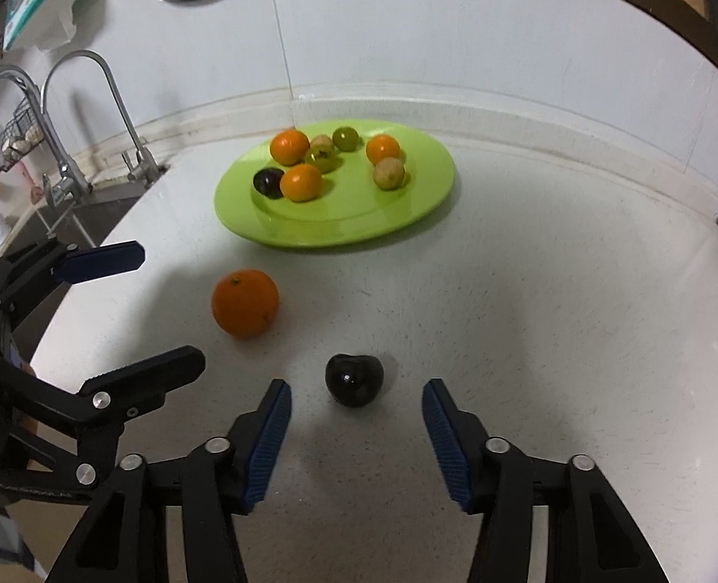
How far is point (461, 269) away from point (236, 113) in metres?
0.370

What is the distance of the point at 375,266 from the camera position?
0.206 meters

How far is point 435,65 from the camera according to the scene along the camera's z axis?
0.275 metres

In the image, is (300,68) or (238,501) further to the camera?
(300,68)

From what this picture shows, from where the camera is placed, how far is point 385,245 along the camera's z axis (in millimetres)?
217

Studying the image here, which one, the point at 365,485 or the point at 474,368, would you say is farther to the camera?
the point at 474,368

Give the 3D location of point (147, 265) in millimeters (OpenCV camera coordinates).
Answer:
(-191, -26, 233)

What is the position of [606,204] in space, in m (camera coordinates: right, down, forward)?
(0.264, -0.096, 0.243)

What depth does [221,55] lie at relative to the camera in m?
0.294

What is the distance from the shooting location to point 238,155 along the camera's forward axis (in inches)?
13.51

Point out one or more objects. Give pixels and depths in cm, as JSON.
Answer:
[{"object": "loose orange", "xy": [246, 302], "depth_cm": 16.0}, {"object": "plate", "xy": [403, 219], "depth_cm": 20.7}, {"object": "dark plum", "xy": [353, 379], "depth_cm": 13.6}]

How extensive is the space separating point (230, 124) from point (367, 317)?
371 millimetres

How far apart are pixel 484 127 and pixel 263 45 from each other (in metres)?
0.290

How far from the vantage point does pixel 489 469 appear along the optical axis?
67mm

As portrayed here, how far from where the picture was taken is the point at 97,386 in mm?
72

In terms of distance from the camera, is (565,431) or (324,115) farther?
(324,115)

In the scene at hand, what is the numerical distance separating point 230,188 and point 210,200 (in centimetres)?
4.1

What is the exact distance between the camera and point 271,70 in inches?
12.29
